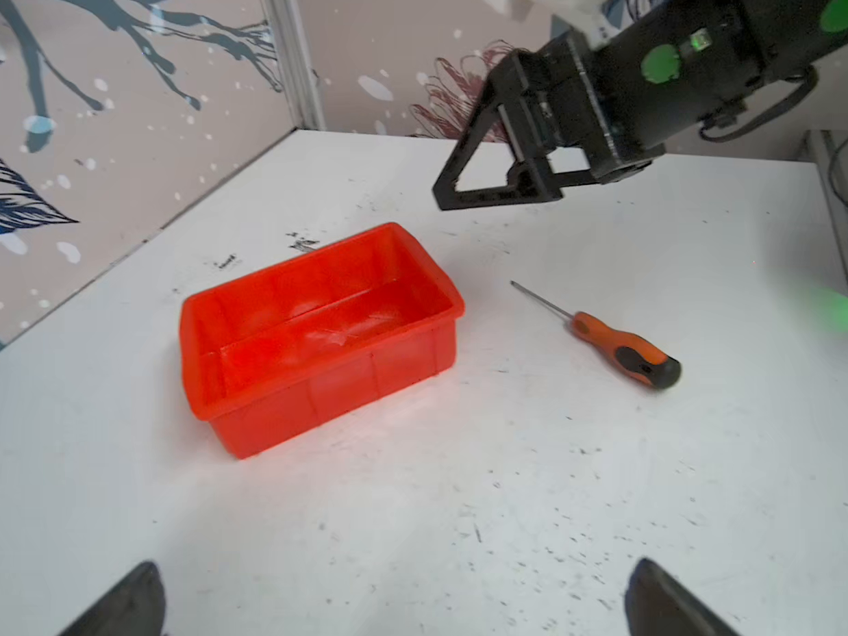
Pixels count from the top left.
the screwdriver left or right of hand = right
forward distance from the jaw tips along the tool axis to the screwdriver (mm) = 206
